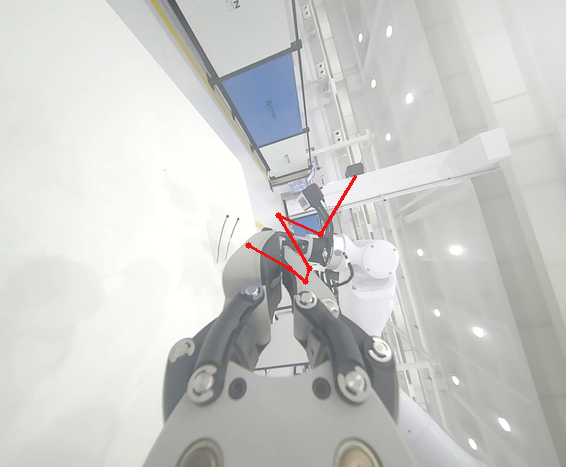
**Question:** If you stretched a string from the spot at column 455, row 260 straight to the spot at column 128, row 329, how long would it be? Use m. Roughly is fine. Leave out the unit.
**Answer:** 4.3

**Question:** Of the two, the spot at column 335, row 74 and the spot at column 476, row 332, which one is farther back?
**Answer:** spot at column 335, row 74

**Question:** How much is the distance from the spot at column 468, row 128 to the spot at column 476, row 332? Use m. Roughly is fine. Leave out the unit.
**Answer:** 3.0

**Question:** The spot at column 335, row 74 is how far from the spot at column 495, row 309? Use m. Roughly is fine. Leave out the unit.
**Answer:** 5.5

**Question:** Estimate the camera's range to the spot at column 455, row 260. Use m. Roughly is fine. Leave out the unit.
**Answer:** 3.2

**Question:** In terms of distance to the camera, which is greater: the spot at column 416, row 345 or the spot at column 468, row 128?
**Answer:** spot at column 416, row 345

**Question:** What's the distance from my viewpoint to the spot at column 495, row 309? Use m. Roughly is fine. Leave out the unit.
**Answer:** 2.7

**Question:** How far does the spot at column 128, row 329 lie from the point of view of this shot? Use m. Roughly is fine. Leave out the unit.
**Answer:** 0.2

